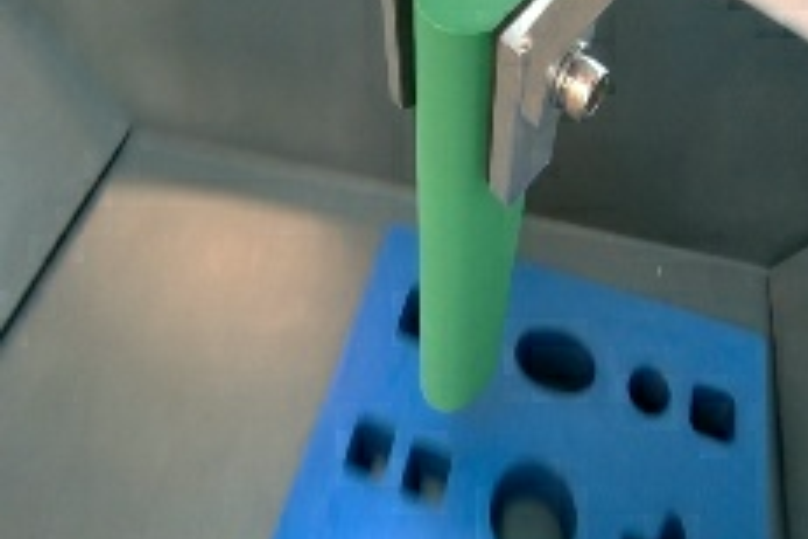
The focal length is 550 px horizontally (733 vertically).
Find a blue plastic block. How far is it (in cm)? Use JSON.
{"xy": [603, 509], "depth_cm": 26.9}
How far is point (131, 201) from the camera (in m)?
0.456
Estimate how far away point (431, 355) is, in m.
0.216
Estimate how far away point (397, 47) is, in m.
0.137
